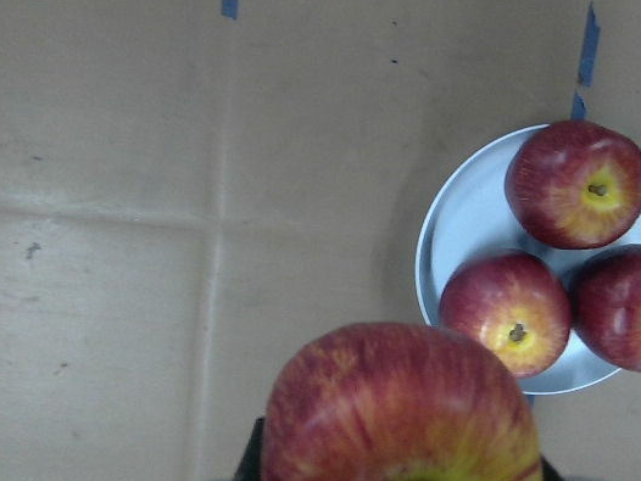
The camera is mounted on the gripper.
Q: Find the depth of the point at <561, 410>.
Options: 74 centimeters | 41 centimeters
A: 41 centimeters
Q: Find the depth of the point at <251, 452>.
Options: 13 centimeters | 4 centimeters | 6 centimeters | 9 centimeters
A: 13 centimeters
Q: The point at <531, 210> and the point at <508, 435>: which one is nearer to the camera?
Options: the point at <508, 435> | the point at <531, 210>
A: the point at <508, 435>
Q: Kindly provide the distance between the point at <508, 435> and the point at <251, 452>.
Options: 3 centimeters | 6 centimeters | 4 centimeters
A: 6 centimeters
